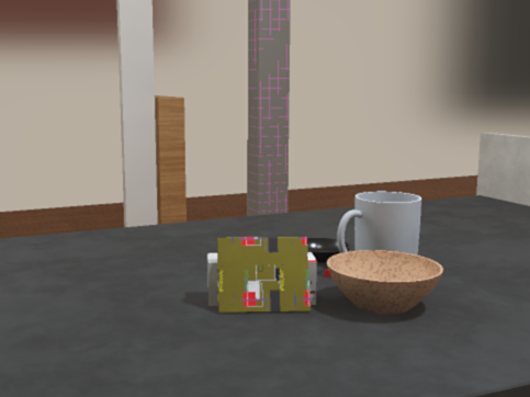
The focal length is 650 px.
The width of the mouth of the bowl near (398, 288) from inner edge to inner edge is 13 centimeters.
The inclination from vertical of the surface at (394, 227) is 1°.
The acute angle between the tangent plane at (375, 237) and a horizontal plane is 88°.
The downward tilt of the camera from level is 10°.
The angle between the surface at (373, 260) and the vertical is 24°.
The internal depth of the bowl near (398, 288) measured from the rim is 5 centimeters.
